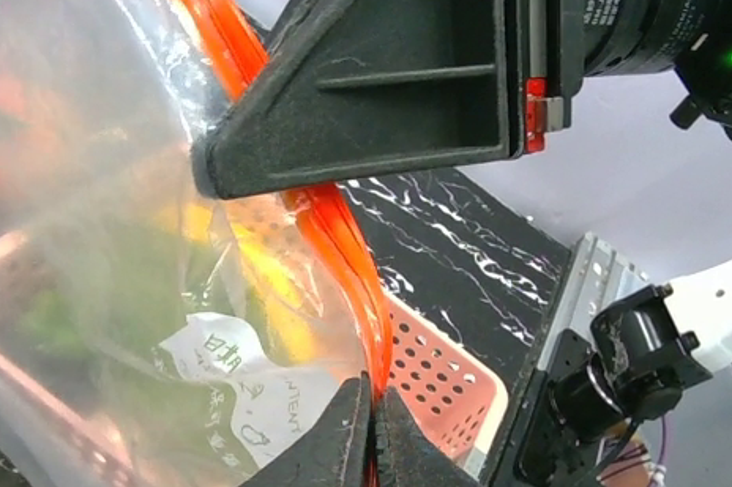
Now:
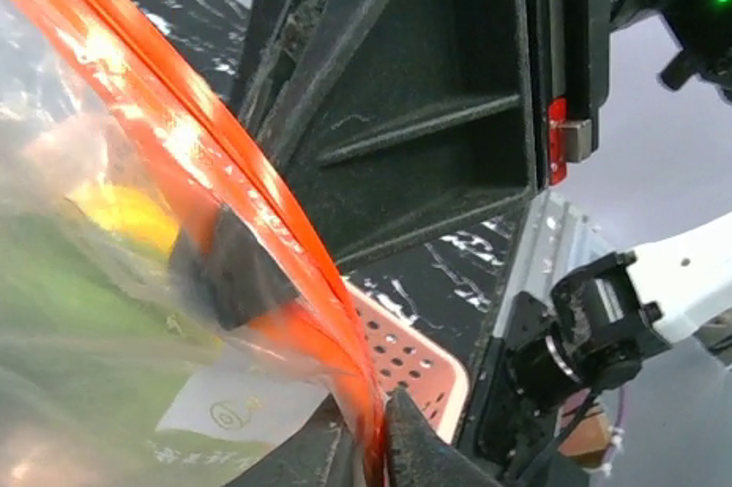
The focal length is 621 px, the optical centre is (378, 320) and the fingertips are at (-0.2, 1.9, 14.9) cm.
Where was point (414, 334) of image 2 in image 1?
[457, 351]
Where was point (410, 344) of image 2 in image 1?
[454, 360]
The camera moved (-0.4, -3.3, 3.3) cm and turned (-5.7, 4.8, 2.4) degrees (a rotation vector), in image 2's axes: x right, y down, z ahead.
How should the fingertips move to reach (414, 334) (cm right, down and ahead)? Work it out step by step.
In image 1: (457, 351)
Lens distortion: small
Corrected for the turn = (457, 351) rotated by (5.7, -4.8, -2.4) degrees = (404, 287)
Disparity in y = 287 - 334 = -47 px
Pixels from centre = 287 - 320 = -33 px
Depth = (focal length * move down - pixels from centre * move ahead) / disparity = (621 * (-3.3) - (-33) * 3.3) / (-47) = (-2049.3 - (-108.9)) / (-47) = -1940.4 / (-47) = 41.3 cm
Right of the camera = (x - centre x) * depth / focal length = (414 - 378) * 41.3 / 621 = 2.4 cm
Down from the camera = (y - centre y) * depth / focal length = (334 - 320) * 41.3 / 621 = 0.9 cm
Offset = (right, down, depth) - fingertips = (2.4, 0.9, 41.3) - (-0.2, 1.9, 14.9) = (2.6, -1.0, 26.4) cm
If I closed now, would that point be between the fingertips? no
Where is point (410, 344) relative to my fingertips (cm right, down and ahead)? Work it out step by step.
In image 1: (454, 360)
Lens distortion: small
Corrected for the turn = (454, 360) rotated by (5.7, -4.8, -2.4) degrees = (402, 296)
Disparity in y = 296 - 344 = -48 px
Pixels from centre = 296 - 320 = -24 px
Depth = (focal length * move down - pixels from centre * move ahead) / disparity = (621 * (-3.3) - (-24) * 3.3) / (-48) = (-2049.3 - (-79.2)) / (-48) = -1970.1 / (-48) = 41.0 cm
Right of the camera = (x - centre x) * depth / focal length = (410 - 378) * 41.0 / 621 = 2.1 cm
Down from the camera = (y - centre y) * depth / focal length = (344 - 320) * 41.0 / 621 = 1.6 cm
Offset = (right, down, depth) - fingertips = (2.1, 1.6, 41.0) - (-0.2, 1.9, 14.9) = (2.3, -0.3, 26.1) cm
If I closed now, would that point be between the fingertips? no
